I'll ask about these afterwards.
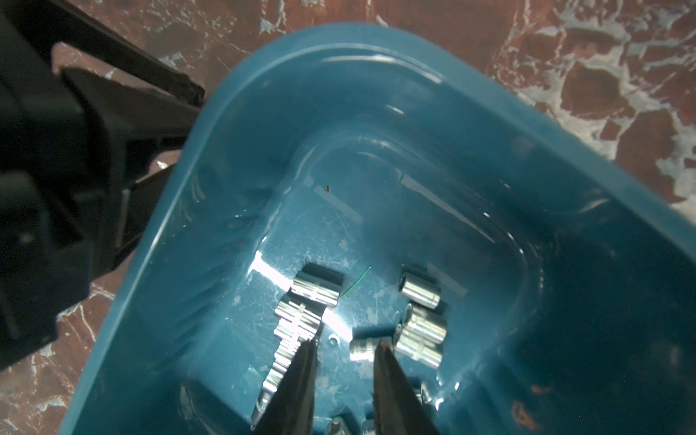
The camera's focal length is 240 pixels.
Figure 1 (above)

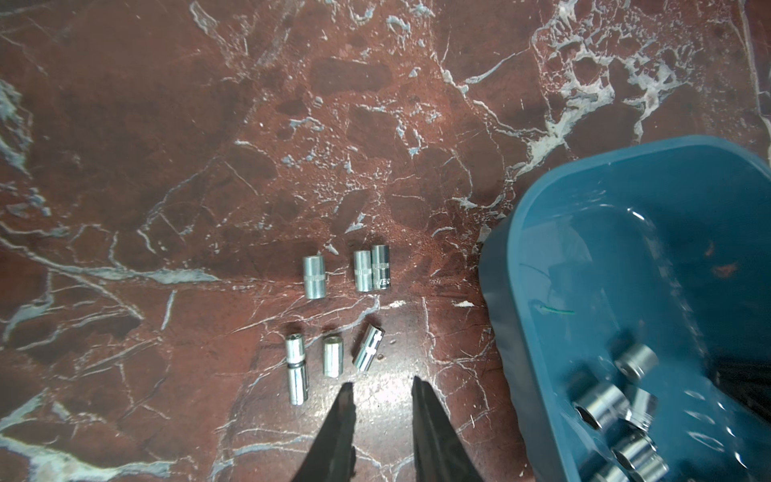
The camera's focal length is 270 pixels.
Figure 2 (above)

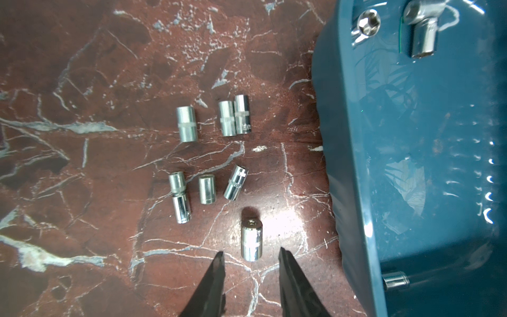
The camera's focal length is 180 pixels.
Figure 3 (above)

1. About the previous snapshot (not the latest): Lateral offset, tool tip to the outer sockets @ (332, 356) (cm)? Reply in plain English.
For the outer sockets @ (332, 356): 3.2 cm to the left.
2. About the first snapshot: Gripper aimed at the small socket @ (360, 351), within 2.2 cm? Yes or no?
no
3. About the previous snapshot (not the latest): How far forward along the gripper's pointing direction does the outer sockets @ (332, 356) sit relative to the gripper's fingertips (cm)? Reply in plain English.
5.3 cm from the fingertips.
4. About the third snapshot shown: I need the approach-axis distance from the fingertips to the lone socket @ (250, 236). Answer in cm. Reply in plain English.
The lone socket @ (250, 236): 3.3 cm.
